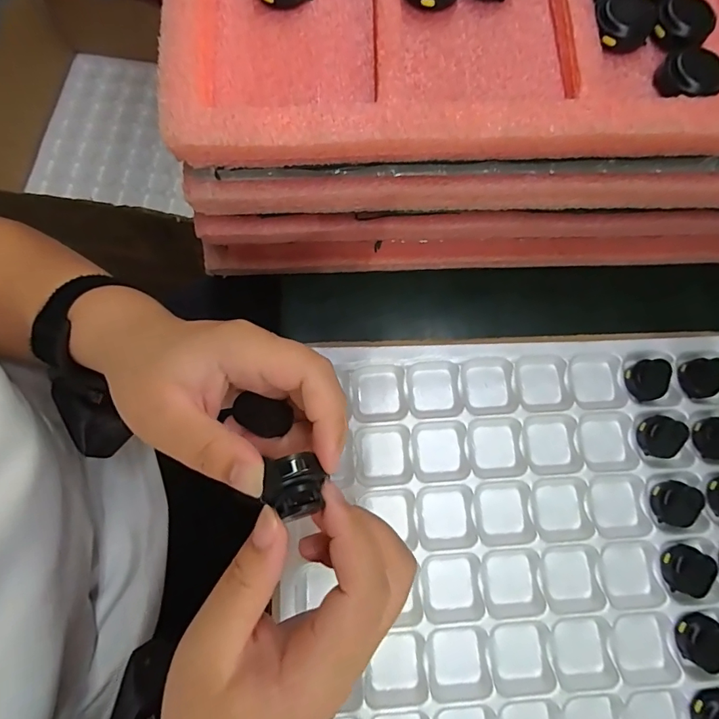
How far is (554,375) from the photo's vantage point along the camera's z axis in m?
0.346

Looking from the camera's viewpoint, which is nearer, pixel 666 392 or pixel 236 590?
pixel 236 590

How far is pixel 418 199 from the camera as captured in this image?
23.8 cm

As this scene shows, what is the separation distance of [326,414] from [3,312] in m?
0.244

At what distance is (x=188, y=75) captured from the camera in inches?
7.93

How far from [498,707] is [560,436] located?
0.594ft

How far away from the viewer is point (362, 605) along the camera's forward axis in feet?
0.539

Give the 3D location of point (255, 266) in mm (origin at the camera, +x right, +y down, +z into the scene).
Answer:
(-82, -75, 345)

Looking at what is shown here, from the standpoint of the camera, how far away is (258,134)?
19.3cm

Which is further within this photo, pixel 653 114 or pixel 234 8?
pixel 234 8

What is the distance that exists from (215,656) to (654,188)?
11.88 inches

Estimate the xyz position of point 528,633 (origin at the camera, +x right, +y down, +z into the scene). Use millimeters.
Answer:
(117, 188, 314)

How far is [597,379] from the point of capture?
13.58 inches

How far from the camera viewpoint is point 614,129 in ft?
0.622

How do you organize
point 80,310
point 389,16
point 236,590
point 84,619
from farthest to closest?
point 84,619
point 80,310
point 389,16
point 236,590

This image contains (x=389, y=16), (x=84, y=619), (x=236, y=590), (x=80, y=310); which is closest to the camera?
(x=236, y=590)

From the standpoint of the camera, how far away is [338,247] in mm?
331

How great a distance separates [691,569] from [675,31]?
1.102ft

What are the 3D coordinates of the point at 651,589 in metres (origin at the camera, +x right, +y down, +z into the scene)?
(0.207, 0.161, 0.315)

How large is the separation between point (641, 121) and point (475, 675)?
34.6 cm

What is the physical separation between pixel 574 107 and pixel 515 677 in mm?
350

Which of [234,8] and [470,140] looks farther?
[234,8]

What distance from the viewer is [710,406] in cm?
33.2
